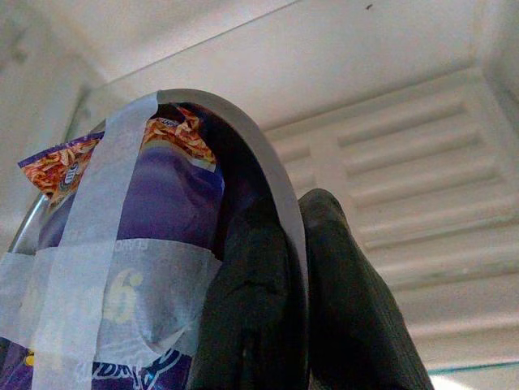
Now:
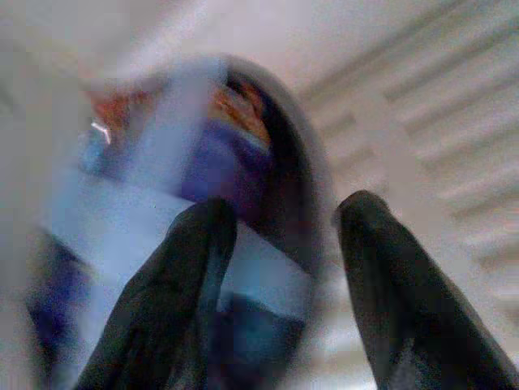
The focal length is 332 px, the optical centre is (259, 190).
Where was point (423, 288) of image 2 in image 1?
on the gripper
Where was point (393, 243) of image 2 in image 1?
on the gripper
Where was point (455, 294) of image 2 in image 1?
on the gripper
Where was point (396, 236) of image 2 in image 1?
on the gripper
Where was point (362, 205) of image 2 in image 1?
on the gripper
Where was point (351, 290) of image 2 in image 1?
on the gripper
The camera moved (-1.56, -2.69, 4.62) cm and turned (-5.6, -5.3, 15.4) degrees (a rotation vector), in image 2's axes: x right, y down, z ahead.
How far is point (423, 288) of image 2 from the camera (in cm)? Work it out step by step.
Same point in image 1: it moves with the camera, so can't triangulate
Depth by eye ≈ 6.0 cm
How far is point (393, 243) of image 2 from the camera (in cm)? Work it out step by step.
Same point in image 1: it moves with the camera, so can't triangulate
Depth by eye ≈ 7.0 cm
